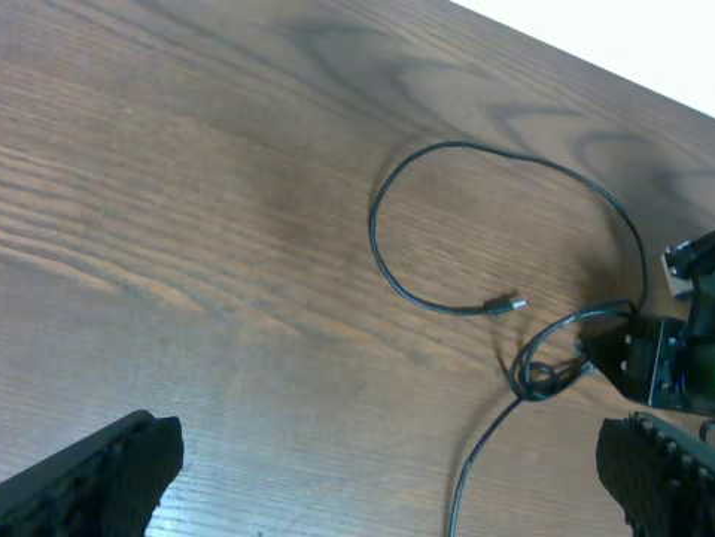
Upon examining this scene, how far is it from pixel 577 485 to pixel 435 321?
0.634 ft

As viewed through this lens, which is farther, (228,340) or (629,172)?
(629,172)

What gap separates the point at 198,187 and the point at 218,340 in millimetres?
120

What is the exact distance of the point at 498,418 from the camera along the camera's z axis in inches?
15.94

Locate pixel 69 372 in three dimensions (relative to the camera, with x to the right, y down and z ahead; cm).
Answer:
(-19.6, 7.1, 34.3)

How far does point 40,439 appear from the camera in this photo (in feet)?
1.091

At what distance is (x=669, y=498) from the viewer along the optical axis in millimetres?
78

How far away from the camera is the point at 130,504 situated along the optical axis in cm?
9.0

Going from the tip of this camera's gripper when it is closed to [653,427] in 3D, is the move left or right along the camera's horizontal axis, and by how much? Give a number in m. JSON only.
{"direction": "right", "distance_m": 0.048}

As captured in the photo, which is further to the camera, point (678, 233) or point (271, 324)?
point (678, 233)

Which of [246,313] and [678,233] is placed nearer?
[246,313]

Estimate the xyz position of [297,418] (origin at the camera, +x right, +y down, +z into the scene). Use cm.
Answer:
(-4.5, 11.3, 37.0)

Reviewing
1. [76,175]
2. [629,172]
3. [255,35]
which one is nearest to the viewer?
[76,175]

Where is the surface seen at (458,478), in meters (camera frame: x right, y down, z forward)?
(0.082, 0.171, 0.389)

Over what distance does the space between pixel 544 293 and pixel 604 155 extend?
0.168 m

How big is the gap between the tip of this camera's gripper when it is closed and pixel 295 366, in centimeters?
29.0

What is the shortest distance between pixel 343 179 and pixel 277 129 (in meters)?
0.068

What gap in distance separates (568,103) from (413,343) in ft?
0.988

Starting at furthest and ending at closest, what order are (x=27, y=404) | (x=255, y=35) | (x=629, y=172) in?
(x=629, y=172) → (x=255, y=35) → (x=27, y=404)

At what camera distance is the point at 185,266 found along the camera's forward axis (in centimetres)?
37.2

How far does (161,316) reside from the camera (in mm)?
362

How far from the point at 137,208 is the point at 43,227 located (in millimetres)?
62

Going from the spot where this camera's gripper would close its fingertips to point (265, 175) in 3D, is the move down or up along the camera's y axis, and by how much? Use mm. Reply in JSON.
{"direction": "up", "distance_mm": 109}

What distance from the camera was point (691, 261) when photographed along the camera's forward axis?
0.345 m

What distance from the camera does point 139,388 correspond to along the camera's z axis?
1.150 feet

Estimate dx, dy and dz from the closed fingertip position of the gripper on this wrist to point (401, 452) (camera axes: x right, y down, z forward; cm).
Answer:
(2.9, 11.2, 28.7)

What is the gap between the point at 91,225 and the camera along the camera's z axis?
14.30 inches
